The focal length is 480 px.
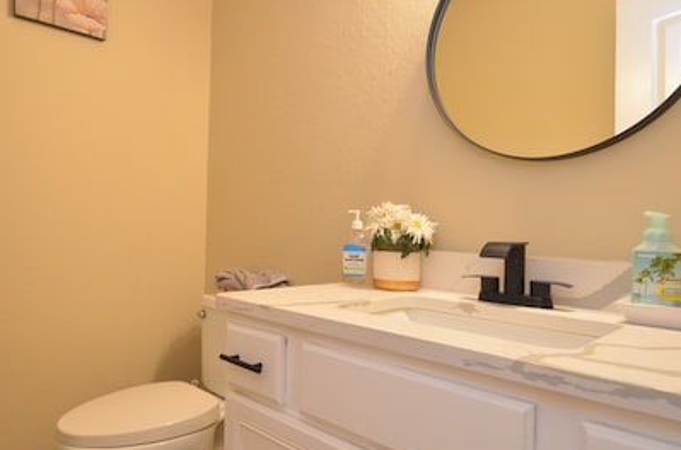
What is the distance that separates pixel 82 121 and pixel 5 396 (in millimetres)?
996

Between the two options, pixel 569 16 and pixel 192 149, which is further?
pixel 192 149

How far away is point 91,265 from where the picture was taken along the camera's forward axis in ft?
5.63

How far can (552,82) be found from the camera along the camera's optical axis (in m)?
1.20

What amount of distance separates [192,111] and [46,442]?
139 cm

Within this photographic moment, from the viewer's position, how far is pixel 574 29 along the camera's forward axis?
1161 millimetres

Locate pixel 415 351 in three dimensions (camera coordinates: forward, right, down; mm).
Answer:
(767, 111, 195)

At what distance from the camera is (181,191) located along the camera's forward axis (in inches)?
78.7

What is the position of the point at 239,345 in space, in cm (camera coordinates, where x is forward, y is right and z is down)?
(108, -23, 27)

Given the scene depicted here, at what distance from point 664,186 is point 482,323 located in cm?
46

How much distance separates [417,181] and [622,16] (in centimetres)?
60

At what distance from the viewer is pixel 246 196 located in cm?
192

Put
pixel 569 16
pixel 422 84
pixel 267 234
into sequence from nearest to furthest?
pixel 569 16
pixel 422 84
pixel 267 234

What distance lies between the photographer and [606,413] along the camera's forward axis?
1.99 ft

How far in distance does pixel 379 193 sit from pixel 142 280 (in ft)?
3.43

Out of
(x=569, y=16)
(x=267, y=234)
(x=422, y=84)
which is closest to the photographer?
(x=569, y=16)

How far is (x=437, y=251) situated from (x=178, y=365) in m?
1.28

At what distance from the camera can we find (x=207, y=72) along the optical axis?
2077mm

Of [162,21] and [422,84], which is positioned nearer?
[422,84]

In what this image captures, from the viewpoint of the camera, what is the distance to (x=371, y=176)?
1.52 meters

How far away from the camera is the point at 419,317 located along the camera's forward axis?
1.20 metres

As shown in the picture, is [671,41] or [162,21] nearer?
[671,41]

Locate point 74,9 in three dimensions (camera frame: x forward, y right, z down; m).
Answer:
(1.60, -0.97, -0.78)
